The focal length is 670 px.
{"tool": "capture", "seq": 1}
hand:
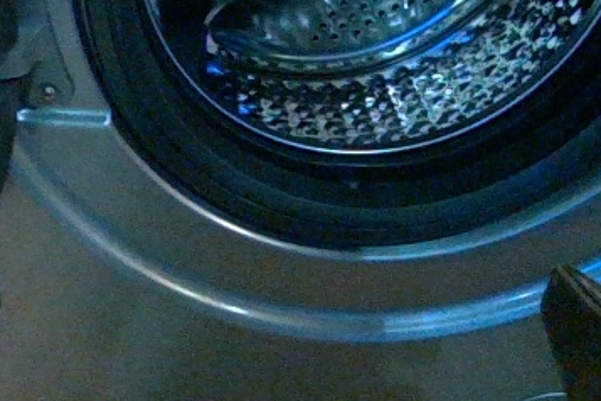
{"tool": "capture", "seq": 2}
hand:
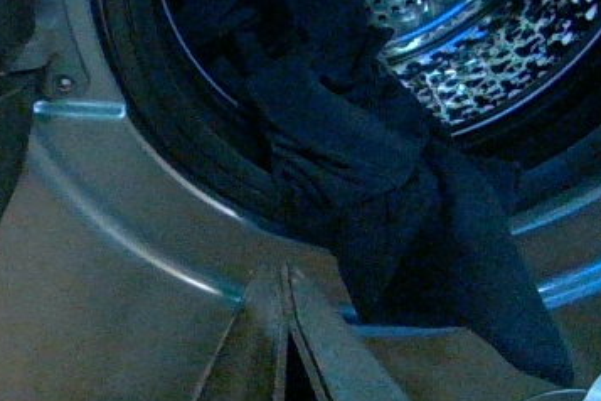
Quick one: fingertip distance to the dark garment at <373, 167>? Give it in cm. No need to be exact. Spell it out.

thirty-four centimetres

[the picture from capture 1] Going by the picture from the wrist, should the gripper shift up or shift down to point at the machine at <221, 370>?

down

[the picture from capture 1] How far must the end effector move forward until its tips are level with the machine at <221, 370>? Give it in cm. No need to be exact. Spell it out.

twenty-nine centimetres

